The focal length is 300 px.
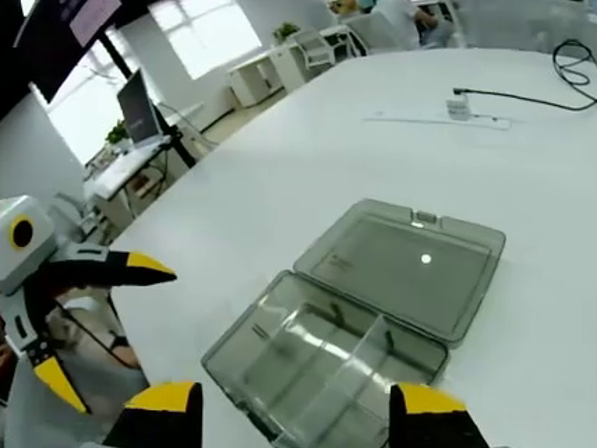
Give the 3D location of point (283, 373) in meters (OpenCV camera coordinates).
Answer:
(-0.013, 0.130, 0.235)

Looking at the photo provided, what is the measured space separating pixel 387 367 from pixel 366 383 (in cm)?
2.0

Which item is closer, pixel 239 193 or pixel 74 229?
pixel 239 193

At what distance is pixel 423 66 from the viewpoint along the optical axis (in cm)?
72.4

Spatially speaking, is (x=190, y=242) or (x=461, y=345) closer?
(x=461, y=345)

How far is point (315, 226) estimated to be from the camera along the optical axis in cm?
37.4

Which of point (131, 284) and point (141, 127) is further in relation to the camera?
point (141, 127)

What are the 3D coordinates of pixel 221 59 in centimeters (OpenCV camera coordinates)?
(-136.6, -299.6, 459.8)

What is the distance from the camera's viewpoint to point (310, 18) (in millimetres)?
5229

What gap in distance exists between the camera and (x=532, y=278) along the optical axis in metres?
0.196

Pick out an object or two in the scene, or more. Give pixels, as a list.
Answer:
- plastic box (354, 338)

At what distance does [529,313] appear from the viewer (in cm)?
17.7

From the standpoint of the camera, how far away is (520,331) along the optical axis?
0.562 feet

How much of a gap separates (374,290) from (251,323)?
0.110 meters

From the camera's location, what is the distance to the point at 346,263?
0.878 ft

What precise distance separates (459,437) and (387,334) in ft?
0.470

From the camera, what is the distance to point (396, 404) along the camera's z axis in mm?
88

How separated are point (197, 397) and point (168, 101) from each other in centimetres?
519.3
